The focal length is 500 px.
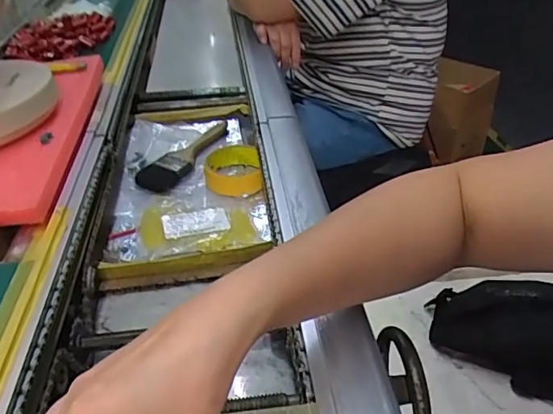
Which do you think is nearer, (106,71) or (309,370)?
(309,370)

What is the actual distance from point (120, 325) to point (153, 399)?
299 millimetres

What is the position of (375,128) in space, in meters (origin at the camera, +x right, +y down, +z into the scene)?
(0.186, -0.148, 0.950)

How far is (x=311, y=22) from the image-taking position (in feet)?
2.849

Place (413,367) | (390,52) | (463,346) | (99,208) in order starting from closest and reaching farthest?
(413,367), (99,208), (463,346), (390,52)

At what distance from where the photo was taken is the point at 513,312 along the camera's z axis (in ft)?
1.929

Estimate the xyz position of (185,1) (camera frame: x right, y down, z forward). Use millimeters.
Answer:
(-261, -589, 1438)

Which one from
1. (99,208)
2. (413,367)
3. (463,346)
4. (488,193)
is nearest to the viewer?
(488,193)

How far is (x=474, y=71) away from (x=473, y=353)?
3.671 feet

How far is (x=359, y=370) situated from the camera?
0.322 metres

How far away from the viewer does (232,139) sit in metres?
0.778

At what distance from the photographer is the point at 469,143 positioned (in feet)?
5.183

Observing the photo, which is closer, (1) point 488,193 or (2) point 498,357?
(1) point 488,193

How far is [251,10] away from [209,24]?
1.540ft

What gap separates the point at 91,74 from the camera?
66.7 centimetres

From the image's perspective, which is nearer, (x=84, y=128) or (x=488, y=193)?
(x=488, y=193)

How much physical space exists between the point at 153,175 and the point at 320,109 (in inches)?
16.39

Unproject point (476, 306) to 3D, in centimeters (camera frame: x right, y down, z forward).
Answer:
(24.1, 12.0, 60.7)

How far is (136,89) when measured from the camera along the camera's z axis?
0.846m

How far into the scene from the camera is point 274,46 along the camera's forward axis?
833mm

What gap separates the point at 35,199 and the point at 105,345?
0.142m

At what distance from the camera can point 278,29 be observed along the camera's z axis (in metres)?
0.843

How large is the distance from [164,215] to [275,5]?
0.466 m
